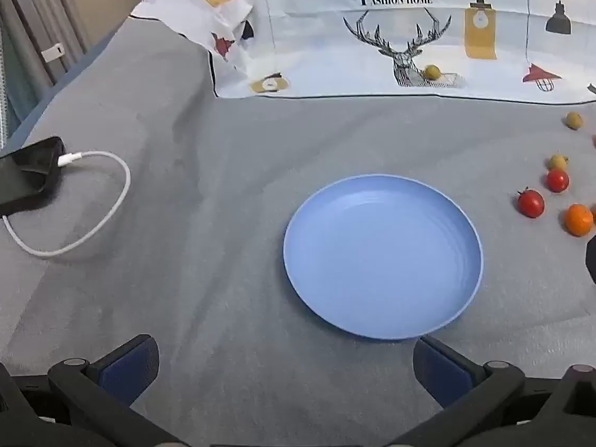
To get rid of the black phone with a single half-width crop, which side should I cut away, left or right?
left
If the grey cover located at (187, 266) were pushed to the right in the image, would it end up nearer the photo's centre?
yes
